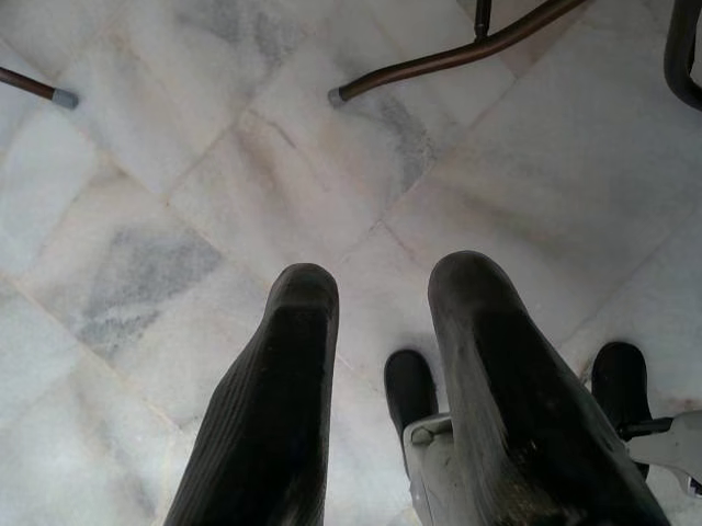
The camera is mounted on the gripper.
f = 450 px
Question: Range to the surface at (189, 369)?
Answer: ~66.2 centimetres

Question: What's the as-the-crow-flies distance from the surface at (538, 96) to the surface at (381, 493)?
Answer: ~62.4 centimetres

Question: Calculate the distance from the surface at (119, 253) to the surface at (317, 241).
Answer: ~30.8 centimetres

